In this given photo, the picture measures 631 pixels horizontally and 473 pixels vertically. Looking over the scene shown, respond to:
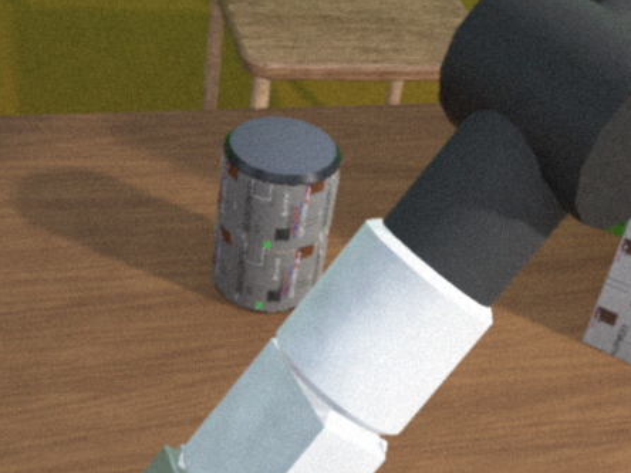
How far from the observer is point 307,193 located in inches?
25.02

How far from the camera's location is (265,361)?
1.211 feet

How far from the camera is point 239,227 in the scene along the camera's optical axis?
0.66 meters

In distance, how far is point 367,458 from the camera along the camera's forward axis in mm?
337

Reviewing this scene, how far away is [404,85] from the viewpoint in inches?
101.60

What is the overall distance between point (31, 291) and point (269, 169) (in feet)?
0.59

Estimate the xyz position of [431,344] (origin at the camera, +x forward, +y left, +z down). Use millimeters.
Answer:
(328, -36, 34)

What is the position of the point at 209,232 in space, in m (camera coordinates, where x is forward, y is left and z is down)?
(0.754, 0.075, -0.003)

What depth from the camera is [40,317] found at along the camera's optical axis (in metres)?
0.66

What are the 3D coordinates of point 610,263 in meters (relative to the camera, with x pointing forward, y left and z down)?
(0.789, -0.224, 0.020)

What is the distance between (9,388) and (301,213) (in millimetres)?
199

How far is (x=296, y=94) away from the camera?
8.116ft

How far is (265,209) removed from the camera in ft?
2.10

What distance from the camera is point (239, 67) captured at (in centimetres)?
253.9
